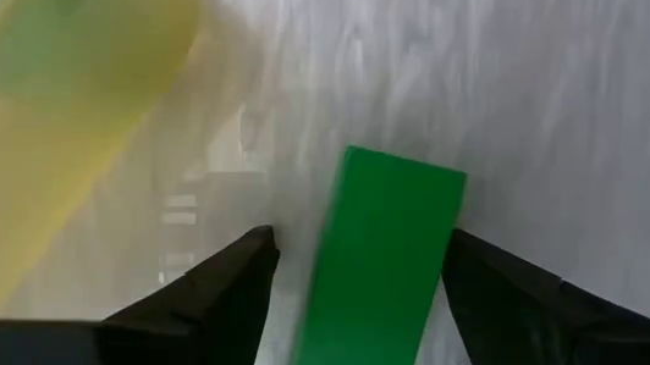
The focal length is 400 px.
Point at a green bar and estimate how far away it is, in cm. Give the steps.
Position in the image: (385, 266)
Edge pixels: (314, 267), (432, 299)
Apparent size = √((432 - 314)² + (299 - 267)²) = 122 px
Real size ≈ 3.0 cm
Distance from the camera = focal length · real size / apparent size = 400 · 3.0 / 122 = 9.8 cm
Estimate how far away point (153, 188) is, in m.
0.104
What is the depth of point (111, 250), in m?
0.106
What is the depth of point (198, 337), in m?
0.058
